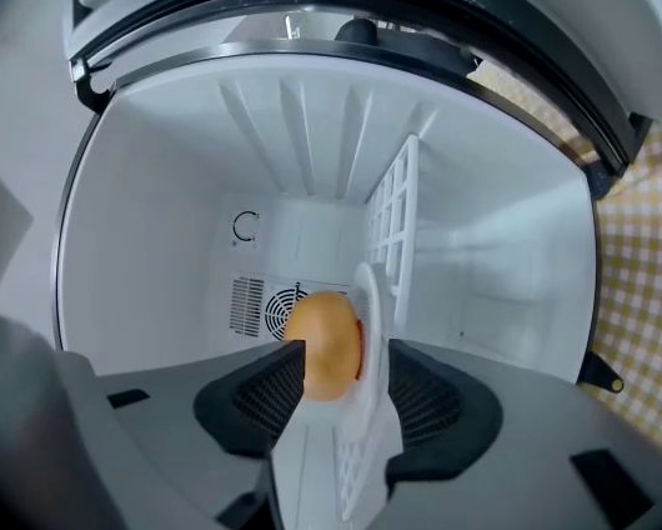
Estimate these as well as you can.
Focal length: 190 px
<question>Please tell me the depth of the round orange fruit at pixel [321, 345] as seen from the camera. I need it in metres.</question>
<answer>0.133 m.</answer>
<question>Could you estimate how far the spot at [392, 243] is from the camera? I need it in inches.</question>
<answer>5.2 in.</answer>
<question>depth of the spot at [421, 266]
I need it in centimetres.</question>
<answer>27.1 cm.</answer>
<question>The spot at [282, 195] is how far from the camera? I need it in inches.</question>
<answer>10.3 in.</answer>
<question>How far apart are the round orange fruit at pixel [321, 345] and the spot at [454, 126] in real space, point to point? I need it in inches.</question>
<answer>7.0 in.</answer>
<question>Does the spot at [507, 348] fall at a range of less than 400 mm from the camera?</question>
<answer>Yes.</answer>
